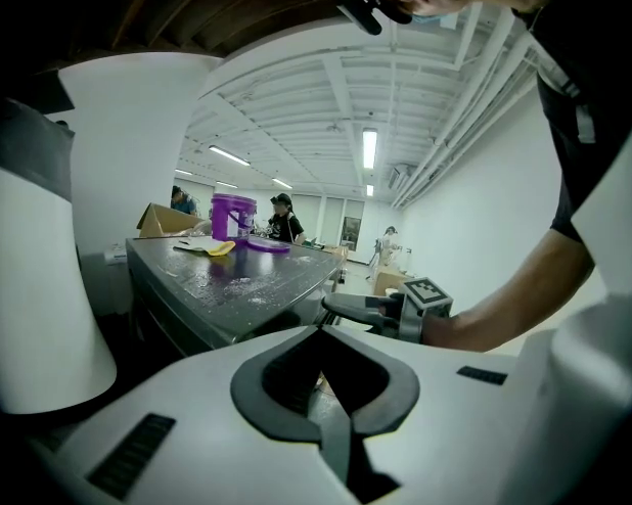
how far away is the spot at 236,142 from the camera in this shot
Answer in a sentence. The distance between the lens and the spot at 236,142 is 2.81 metres.
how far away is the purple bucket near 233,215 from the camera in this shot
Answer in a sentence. The distance between the lens and the purple bucket near 233,215 is 0.46 metres.
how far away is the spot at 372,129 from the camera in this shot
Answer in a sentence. The distance between the lens and the spot at 372,129 is 1.54 metres.
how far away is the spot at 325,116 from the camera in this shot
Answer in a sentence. The distance between the lens and the spot at 325,116 is 1.82 metres.
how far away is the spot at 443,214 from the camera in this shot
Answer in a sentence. The distance between the lens and the spot at 443,214 is 2.08 metres.
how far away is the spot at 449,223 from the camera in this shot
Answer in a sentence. The distance between the lens and the spot at 449,223 is 1.85 metres.
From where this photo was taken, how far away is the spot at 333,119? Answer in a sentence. From the viewpoint of this photo, the spot at 333,119 is 1.72 metres away.
